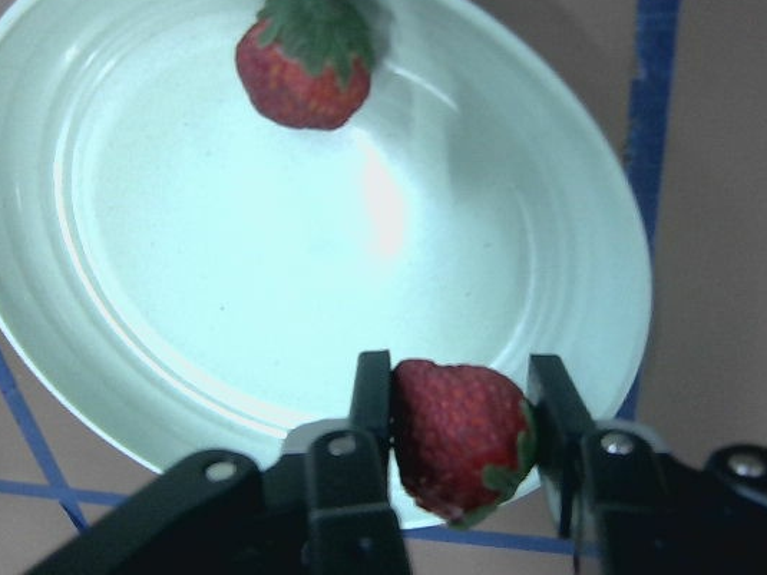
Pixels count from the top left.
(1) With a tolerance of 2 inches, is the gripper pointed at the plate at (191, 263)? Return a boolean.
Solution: False
